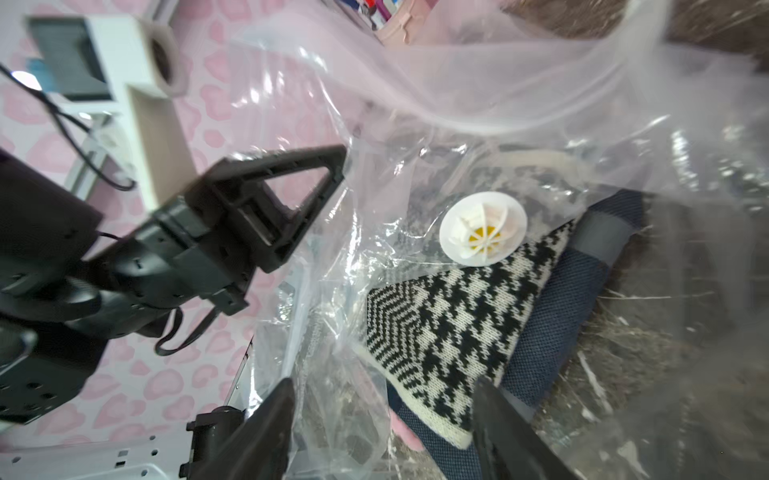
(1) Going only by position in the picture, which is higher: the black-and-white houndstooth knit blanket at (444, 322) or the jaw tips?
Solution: In the picture, the black-and-white houndstooth knit blanket at (444, 322) appears higher than the jaw tips.
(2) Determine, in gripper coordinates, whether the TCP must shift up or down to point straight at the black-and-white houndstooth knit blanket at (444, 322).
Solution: In the tool frame, pointing straight at the black-and-white houndstooth knit blanket at (444, 322) requires the gripper to move down.
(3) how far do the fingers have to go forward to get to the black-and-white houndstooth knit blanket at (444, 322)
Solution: 4 inches more.
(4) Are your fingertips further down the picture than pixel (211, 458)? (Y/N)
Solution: N.
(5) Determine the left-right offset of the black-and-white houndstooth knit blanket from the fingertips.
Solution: That's 2 inches right.
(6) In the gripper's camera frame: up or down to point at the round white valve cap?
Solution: Shift up, then it points at the round white valve cap.
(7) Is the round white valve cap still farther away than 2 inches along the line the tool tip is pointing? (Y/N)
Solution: Y
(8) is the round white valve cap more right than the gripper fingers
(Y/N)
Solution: Y
